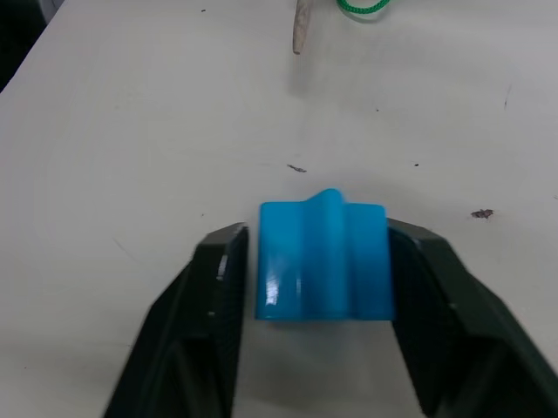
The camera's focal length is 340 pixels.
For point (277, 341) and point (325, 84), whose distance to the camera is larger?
Point (325, 84).
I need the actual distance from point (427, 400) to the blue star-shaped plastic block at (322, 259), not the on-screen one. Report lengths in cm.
3.5 cm.
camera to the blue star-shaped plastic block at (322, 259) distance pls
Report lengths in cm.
7.9 cm.
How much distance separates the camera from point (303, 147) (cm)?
11.3 cm.
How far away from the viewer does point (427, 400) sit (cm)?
6.7 cm.
